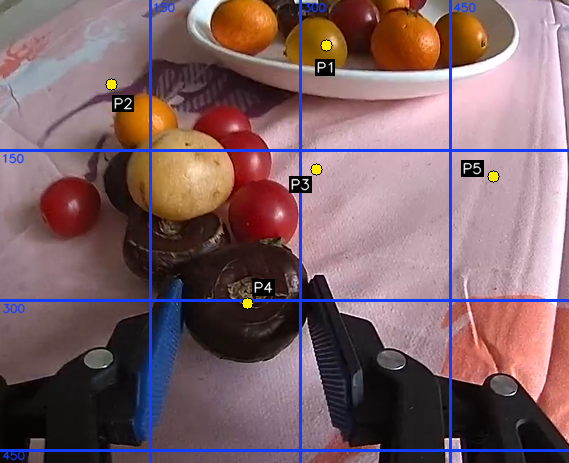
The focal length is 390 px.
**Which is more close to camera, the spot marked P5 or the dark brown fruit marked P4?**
The dark brown fruit marked P4

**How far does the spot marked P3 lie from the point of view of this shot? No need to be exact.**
About 19 cm

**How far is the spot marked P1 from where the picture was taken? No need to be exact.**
About 21 cm

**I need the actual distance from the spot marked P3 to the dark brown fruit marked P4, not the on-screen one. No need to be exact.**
About 10 cm

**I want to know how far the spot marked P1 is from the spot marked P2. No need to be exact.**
About 18 cm

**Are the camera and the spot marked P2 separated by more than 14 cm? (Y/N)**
Y

